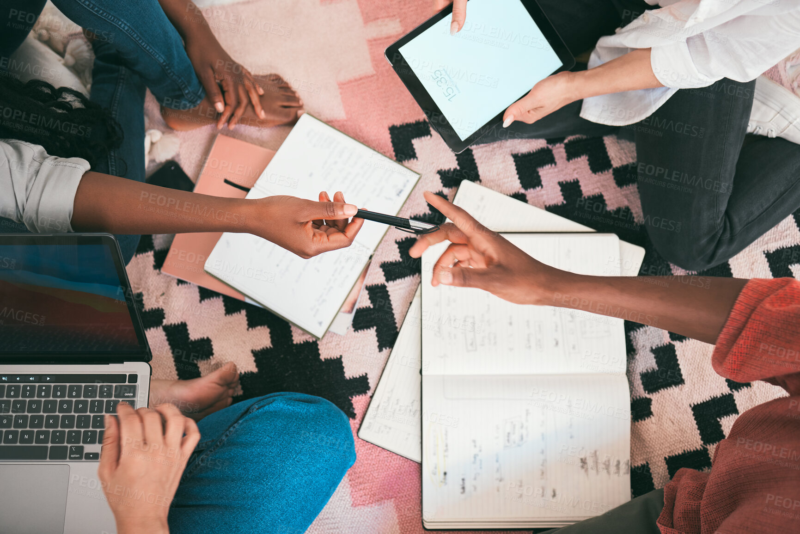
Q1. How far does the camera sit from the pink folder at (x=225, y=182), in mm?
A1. About 817 millimetres

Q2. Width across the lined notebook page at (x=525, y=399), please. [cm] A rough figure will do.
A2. About 27 centimetres

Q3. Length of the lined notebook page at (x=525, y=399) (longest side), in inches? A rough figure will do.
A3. About 15 inches

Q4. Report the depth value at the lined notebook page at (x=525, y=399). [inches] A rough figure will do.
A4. About 29 inches

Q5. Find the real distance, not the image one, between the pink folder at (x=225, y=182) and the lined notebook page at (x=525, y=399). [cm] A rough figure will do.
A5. About 52 centimetres

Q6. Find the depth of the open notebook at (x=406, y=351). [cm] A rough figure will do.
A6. About 79 centimetres

